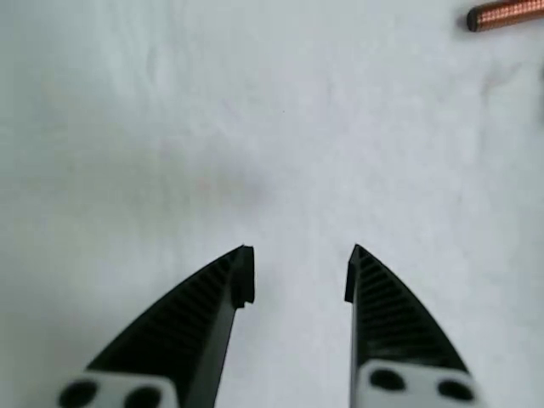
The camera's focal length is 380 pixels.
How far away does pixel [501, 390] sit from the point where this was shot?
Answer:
approx. 7.2 inches
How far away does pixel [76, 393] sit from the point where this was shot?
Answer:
approx. 2.9 inches
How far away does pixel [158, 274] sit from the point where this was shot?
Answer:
approx. 7.2 inches
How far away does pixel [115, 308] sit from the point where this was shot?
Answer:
approx. 7.4 inches
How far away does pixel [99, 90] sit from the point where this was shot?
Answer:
approx. 6.7 inches
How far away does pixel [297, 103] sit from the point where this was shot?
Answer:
approx. 6.6 inches
